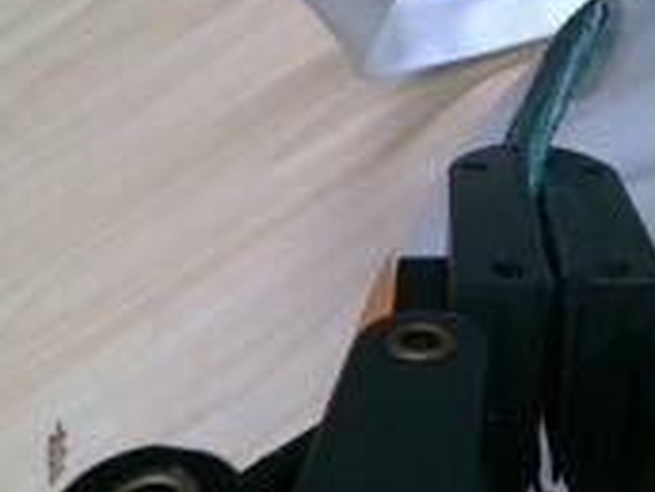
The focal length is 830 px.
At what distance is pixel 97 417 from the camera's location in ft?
0.778

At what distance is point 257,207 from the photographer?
248mm

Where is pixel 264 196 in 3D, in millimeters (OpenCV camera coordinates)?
(-17, -15, 249)

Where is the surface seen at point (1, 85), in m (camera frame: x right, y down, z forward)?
(-0.106, -0.054, 0.295)

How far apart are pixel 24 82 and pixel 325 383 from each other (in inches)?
5.96

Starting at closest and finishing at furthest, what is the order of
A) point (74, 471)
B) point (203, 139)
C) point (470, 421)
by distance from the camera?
point (470, 421) < point (74, 471) < point (203, 139)

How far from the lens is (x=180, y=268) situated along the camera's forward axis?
24.8 cm

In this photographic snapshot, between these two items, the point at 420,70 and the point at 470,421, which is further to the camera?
the point at 420,70

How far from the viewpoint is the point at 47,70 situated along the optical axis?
29.2 centimetres

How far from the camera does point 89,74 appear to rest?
286 mm

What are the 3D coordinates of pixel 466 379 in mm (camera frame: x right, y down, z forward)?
(12, 11, 70)

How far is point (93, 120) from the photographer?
0.278 m

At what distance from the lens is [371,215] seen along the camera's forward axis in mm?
237

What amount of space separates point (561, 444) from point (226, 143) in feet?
0.626

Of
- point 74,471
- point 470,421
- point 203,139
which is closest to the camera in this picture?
point 470,421

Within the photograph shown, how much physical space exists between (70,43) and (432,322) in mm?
247

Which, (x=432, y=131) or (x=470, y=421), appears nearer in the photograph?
(x=470, y=421)

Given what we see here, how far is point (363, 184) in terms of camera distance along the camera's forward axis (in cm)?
24.1

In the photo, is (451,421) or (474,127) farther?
(474,127)

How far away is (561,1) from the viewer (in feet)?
0.777

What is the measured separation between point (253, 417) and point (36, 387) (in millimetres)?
64

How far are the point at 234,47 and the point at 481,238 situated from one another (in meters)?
0.200

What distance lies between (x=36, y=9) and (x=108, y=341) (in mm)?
130
